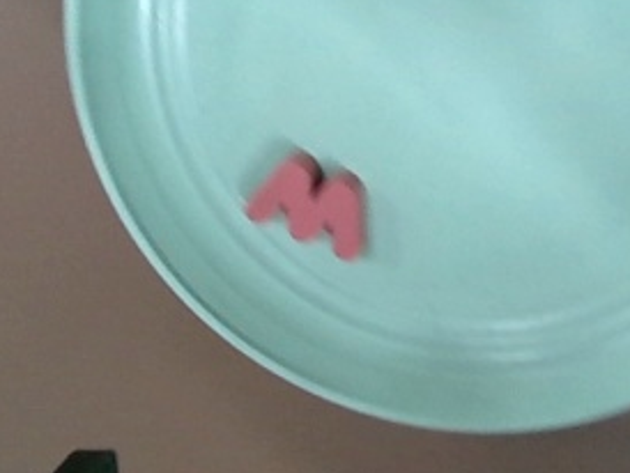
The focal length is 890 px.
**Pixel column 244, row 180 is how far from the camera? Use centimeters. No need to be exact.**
27

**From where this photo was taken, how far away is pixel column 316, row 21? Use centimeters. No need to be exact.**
24

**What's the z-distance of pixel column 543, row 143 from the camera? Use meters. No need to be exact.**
0.23

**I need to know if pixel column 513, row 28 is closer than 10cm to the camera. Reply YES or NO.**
NO.

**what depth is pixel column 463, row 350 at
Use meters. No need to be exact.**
0.26

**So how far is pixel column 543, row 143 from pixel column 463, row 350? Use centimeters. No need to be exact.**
7

